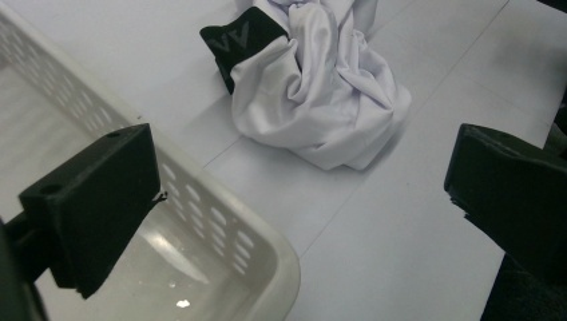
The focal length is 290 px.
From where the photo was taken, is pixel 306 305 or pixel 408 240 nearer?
pixel 306 305

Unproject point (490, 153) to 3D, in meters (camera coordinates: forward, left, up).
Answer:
(0.072, -0.052, 0.002)

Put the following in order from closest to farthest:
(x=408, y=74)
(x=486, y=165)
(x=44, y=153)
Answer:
(x=486, y=165), (x=44, y=153), (x=408, y=74)

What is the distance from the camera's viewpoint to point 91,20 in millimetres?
274

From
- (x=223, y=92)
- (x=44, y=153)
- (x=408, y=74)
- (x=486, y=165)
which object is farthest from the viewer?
(x=408, y=74)

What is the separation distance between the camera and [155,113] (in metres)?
0.229

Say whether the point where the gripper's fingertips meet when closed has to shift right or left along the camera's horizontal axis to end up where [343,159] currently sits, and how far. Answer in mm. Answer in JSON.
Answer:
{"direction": "right", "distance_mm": 38}

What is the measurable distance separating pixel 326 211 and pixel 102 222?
0.521 ft

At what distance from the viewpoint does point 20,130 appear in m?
0.202

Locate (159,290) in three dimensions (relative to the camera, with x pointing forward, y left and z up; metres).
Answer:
(0.163, 0.070, -0.074)

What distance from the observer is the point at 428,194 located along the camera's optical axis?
224 mm

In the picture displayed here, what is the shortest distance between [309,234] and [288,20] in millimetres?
170

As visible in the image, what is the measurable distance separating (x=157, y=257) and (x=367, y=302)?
129 mm

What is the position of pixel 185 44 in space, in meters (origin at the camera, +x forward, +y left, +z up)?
(0.275, 0.094, 0.110)

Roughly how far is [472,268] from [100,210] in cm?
22.6

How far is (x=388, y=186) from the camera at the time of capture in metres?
0.222

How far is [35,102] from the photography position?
21.4 cm

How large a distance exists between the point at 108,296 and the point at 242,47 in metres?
0.168

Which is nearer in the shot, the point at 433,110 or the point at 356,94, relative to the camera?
the point at 356,94

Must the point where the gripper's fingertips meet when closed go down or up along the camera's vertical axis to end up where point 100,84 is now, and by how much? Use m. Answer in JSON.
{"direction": "up", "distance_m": 0.030}

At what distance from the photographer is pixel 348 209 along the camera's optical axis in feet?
0.681

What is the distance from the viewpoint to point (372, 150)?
0.217m

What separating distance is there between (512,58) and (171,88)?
383 millimetres

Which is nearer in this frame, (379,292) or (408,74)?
(379,292)

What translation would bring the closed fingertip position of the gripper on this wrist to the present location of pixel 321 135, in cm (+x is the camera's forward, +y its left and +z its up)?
(9.2, -2.1, 1.2)

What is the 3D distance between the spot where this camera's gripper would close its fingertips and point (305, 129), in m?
0.087

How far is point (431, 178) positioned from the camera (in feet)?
0.762
